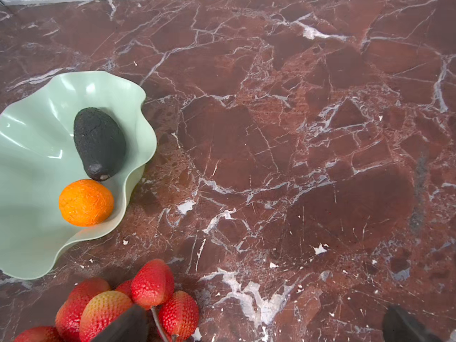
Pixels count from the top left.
Input: If the arm reached for the image centre instead of the small orange @ [85, 200], which way would it need to shift to reach the small orange @ [85, 200], left or right?
Output: Left
Input: Starting a slow upward pan at the bottom of the picture, which would a viewer see before the other: the small orange @ [85, 200] or the avocado?
Output: The small orange
Input: Is the avocado's pixel x-coordinate less than half the image width?
Output: Yes
